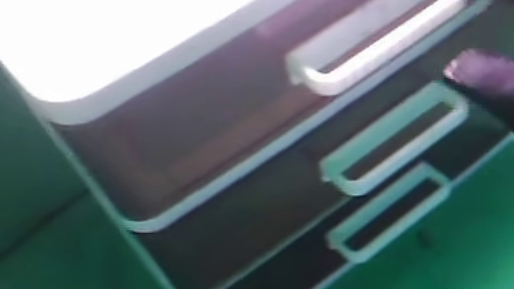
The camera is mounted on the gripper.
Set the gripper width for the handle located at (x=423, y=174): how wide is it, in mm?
36 mm.
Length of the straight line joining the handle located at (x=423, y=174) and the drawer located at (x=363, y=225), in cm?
6.5 cm.
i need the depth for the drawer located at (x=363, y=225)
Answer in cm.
51.4 cm.
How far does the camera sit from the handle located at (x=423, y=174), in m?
0.527 m.
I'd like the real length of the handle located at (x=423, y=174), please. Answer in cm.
10.5 cm.
